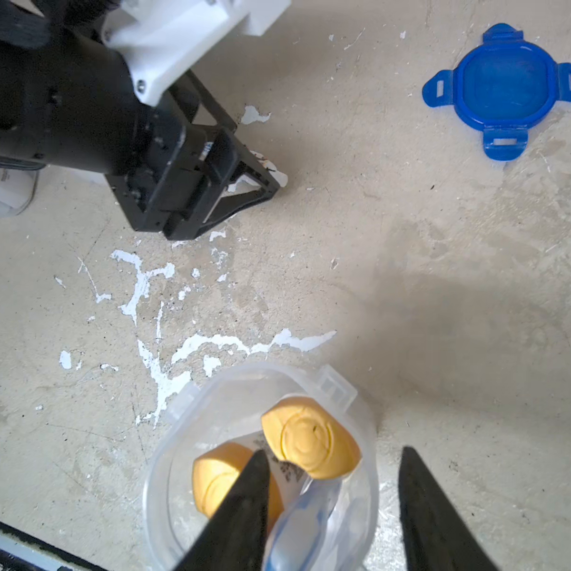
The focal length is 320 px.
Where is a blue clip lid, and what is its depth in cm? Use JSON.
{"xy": [502, 90], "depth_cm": 27.5}
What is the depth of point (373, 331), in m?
0.251
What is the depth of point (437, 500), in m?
0.073
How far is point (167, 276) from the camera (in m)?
0.292
